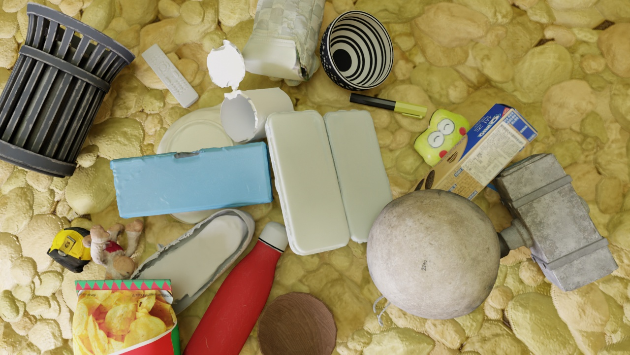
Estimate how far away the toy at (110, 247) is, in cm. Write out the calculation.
Edge pixels: (82, 240), (139, 240)
True span across the line of sight ≈ 8.8 cm
Span in pixels = 139 − 82 = 57 px
Focal length ≈ 450 px
Distance = focal length × true span / span in pixels = 450 × 8.8 / 57 = 69.5 cm
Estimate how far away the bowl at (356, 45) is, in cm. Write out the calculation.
Edge pixels: (356, 10), (356, 90)
True span across the line of sight ≈ 12.7 cm
Span in pixels = 90 − 10 = 80 px
Distance = focal length × true span / span in pixels = 450 × 12.7 / 80 = 71.4 cm
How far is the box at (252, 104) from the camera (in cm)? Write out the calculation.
Edge pixels: (223, 40), (293, 110)
True span across the line of sight ≈ 15.0 cm
Span in pixels = √((293 − 223)² + (110 − 40)²) = 99 px
Distance = focal length × true span / span in pixels = 450 × 15.0 / 99 = 68.2 cm
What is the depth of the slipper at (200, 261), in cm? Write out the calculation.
Edge pixels: (172, 302), (254, 222)
True span across the line of sight ≈ 17.3 cm
Span in pixels = √((254 − 172)² + (302 − 222)²) = 115 px
Distance = focal length × true span / span in pixels = 450 × 17.3 / 115 = 67.7 cm
